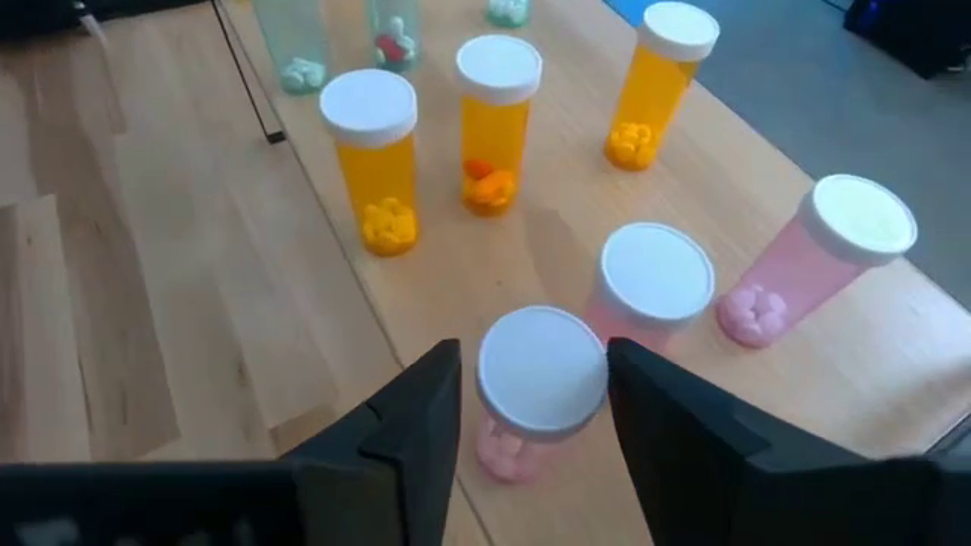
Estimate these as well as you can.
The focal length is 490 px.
Question: In the camera image, which way should you move to go from the pink bottle at column 851, row 229 toward the white cap at column 540, row 376, right or left?
Answer: Left

Question: Would a right-to-left scan of this photo reach the white cap at column 540, row 376 before the pink bottle at column 851, row 229?
Answer: No

Question: Scanning the photo from top to bottom, which of the pink bottle at column 851, row 229 or the white cap at column 540, row 376 would you reach last?
Answer: The white cap

